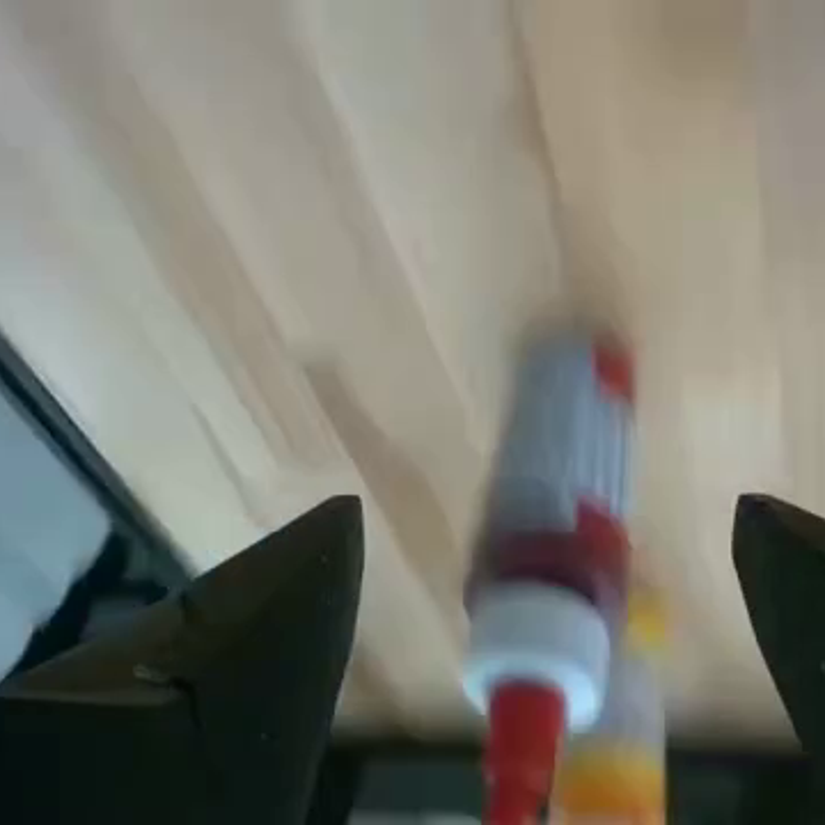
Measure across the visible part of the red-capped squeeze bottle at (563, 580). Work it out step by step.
True size ≈ 3.0 cm
Edges: (471, 576), (624, 583)
Size in pixels = √((624 − 471)² + (583 − 576)²) = 153 px
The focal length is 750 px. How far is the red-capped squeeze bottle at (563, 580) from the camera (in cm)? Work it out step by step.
Distance from the camera = focal length × true size / size in pixels = 750 × 3.0 / 153 = 14.7 cm
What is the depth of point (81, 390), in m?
0.243
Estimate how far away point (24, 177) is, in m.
0.196
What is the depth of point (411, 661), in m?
0.310
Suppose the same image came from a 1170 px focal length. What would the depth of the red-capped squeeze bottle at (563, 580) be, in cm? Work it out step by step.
Distance from the camera = focal length × true size / size in pixels = 1170 × 3.0 / 153 = 22.9 cm
